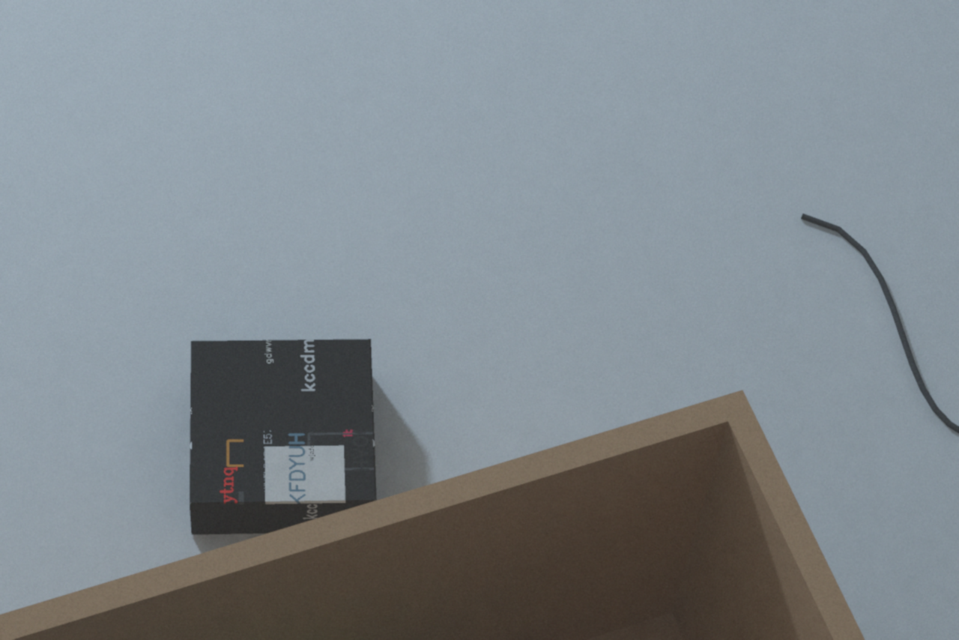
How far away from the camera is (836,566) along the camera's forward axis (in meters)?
1.138

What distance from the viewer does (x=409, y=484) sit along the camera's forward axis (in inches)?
45.13

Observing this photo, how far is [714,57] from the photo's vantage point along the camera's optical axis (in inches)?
50.54

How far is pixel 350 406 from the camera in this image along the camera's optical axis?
3.713ft

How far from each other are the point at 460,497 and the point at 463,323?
248mm

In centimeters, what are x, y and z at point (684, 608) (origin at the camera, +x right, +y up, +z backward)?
(8.7, -12.3, -109.9)

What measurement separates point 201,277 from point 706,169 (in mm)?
249

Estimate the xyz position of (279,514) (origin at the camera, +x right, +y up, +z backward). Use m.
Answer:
(-0.086, -0.084, -1.113)

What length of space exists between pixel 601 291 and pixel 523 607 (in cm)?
20.4

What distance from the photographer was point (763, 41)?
1.291 meters

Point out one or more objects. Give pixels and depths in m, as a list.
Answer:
- box (279, 432): 1.122 m

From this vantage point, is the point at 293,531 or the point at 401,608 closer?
the point at 293,531

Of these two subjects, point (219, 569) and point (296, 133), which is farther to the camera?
point (296, 133)

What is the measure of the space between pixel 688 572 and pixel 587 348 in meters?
0.148

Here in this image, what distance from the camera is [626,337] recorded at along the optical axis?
119.4 cm

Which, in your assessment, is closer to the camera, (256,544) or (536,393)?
(256,544)

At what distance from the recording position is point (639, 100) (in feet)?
4.156

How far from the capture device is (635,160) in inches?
49.12
